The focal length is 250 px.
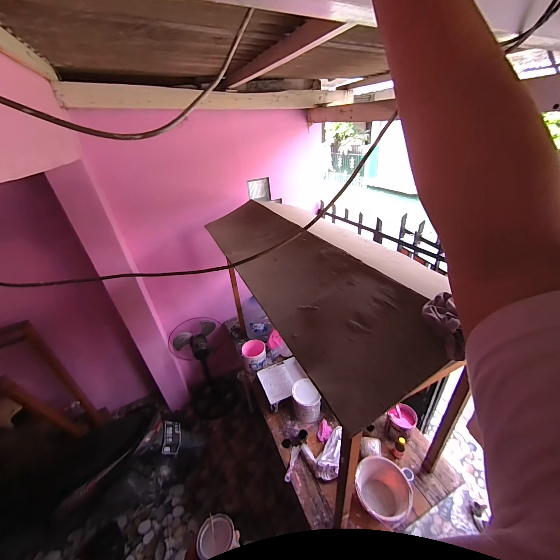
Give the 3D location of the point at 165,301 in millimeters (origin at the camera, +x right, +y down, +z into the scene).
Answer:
(-999, 184, 2219)

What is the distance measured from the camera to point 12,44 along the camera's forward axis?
85.0 centimetres

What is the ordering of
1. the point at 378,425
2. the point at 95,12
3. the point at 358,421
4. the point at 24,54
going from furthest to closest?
the point at 378,425 → the point at 24,54 → the point at 95,12 → the point at 358,421

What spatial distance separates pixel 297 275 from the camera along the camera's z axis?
1015 mm

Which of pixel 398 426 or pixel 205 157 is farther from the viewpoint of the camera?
pixel 205 157

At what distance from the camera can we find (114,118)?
150.7 cm

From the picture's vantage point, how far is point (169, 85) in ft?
4.986

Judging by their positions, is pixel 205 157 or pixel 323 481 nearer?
pixel 323 481

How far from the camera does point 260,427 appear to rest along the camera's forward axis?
2.266 meters

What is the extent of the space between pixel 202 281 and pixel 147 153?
1089 millimetres

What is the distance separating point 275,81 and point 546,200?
7.335 ft

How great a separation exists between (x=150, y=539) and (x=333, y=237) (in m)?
2.430

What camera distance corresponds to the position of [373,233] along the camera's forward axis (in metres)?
1.925

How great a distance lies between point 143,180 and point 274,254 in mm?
1224

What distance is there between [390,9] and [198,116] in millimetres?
1840

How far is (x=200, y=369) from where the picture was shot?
8.406ft

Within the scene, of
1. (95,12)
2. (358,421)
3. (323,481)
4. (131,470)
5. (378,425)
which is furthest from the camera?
(131,470)

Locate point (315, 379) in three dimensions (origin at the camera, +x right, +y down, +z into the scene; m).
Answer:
(0.090, 0.254, 0.645)

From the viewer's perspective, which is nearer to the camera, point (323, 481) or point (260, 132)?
point (323, 481)

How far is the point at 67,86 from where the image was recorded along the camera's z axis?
1.321m

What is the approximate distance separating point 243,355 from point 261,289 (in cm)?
111.5

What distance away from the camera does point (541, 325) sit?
15.7 centimetres

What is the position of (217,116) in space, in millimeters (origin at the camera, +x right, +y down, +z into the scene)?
(-423, -1105, 1718)
